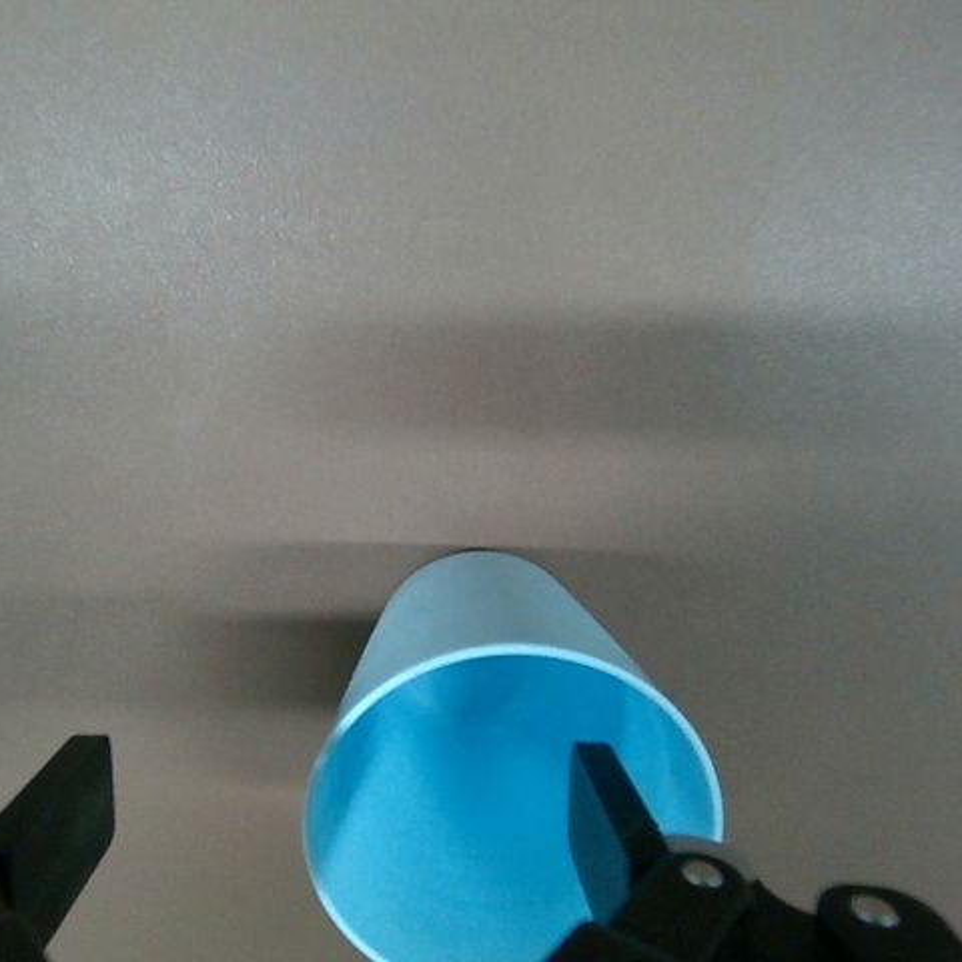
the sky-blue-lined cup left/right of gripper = right
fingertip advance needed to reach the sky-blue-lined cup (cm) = 2.7
